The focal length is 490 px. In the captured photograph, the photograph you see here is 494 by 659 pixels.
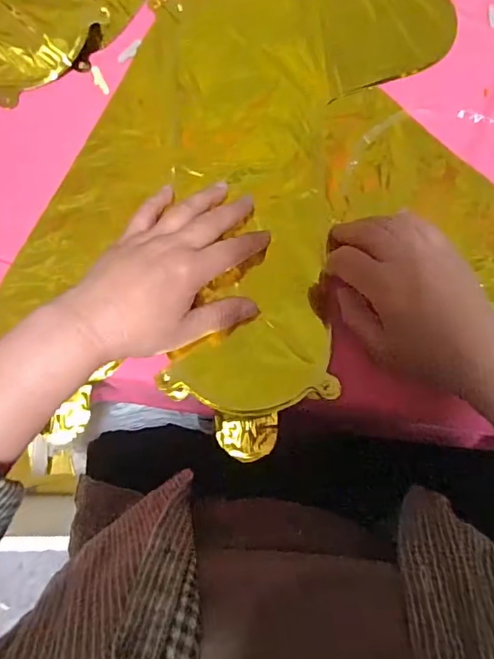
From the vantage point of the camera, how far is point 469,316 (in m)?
0.306

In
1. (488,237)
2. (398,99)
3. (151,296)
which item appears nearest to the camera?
(151,296)

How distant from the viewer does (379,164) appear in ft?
1.290

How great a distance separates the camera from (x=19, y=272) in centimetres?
34.3

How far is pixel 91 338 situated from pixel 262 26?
1.035ft

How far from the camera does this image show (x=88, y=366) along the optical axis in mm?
295

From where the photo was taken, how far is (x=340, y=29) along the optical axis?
1.388 ft

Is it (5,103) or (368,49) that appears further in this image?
(368,49)

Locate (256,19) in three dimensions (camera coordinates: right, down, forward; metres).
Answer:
(0.008, -0.270, 0.418)

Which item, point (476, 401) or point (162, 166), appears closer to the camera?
point (476, 401)

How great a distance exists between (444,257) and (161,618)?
0.264m

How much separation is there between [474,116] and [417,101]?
0.047 m

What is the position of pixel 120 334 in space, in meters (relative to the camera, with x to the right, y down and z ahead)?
(-0.078, 0.002, 0.301)

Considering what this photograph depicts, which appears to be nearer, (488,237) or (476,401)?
(476,401)

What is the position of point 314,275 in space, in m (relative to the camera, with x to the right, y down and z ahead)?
(0.052, -0.043, 0.382)

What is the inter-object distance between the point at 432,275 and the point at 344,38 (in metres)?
0.247

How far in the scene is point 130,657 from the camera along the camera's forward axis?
0.670ft

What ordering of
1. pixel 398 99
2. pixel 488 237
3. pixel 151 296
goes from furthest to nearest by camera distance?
pixel 398 99 > pixel 488 237 > pixel 151 296

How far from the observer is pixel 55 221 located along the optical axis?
361 mm

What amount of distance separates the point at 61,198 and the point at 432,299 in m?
0.277

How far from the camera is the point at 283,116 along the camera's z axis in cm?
40.3

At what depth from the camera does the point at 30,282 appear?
0.343 meters

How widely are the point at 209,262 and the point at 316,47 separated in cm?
23.2
